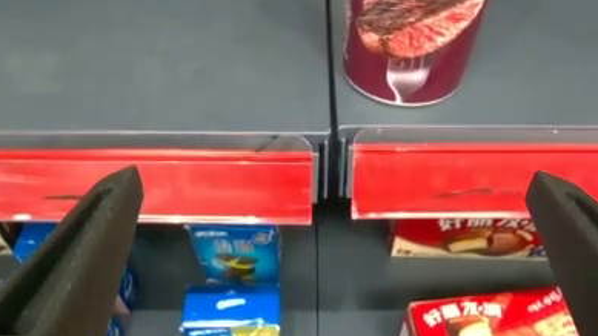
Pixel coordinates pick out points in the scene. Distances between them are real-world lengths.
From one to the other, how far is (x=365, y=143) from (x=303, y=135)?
0.101 feet

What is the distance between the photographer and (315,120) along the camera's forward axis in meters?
0.26

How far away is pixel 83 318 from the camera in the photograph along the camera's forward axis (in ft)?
0.28

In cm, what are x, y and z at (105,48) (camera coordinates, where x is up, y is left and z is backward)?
(7.0, 11.3, -29.9)

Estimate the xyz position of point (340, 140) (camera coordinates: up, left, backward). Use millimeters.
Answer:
(14, -21, -254)

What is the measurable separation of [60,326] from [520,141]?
0.23 meters

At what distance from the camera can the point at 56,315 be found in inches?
2.97

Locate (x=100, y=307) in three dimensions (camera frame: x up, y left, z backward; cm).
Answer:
(-2.6, 3.7, -9.3)

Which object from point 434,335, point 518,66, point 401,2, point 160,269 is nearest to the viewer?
point 401,2

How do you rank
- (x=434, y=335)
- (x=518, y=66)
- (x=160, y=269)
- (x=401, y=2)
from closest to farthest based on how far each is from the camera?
1. (x=401, y=2)
2. (x=518, y=66)
3. (x=434, y=335)
4. (x=160, y=269)

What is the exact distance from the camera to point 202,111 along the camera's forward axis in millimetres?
264

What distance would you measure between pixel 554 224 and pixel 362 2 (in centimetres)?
15.6

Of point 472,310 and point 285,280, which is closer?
point 472,310

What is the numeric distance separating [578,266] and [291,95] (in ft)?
0.62

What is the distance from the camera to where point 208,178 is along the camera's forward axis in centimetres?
25.2

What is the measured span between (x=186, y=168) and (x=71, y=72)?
9.7 centimetres

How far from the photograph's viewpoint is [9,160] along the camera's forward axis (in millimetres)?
254

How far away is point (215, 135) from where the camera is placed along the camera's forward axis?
25.4cm

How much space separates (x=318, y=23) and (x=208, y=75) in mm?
75

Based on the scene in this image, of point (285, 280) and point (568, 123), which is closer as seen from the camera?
point (568, 123)

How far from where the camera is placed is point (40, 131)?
261mm

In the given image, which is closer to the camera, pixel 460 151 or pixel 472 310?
pixel 460 151

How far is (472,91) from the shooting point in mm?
268
